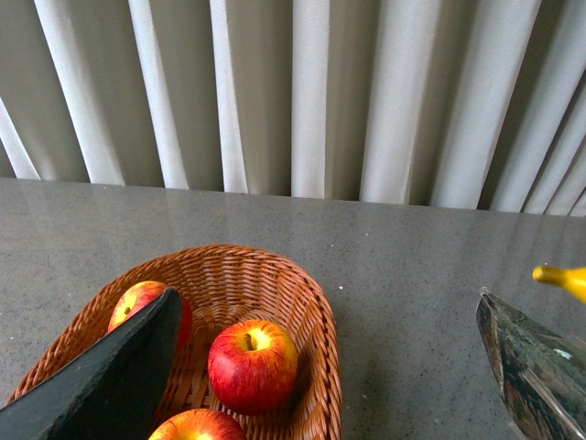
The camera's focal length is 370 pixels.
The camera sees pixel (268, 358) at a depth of 0.278 meters.
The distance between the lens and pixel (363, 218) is 0.636 meters.
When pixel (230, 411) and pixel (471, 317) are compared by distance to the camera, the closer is pixel (230, 411).
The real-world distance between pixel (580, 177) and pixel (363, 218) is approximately 0.368 meters.
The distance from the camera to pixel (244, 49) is 0.550 meters.
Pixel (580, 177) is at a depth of 0.607 meters.
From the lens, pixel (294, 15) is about 0.530 meters away.
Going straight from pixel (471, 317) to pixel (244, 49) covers 0.486 meters.
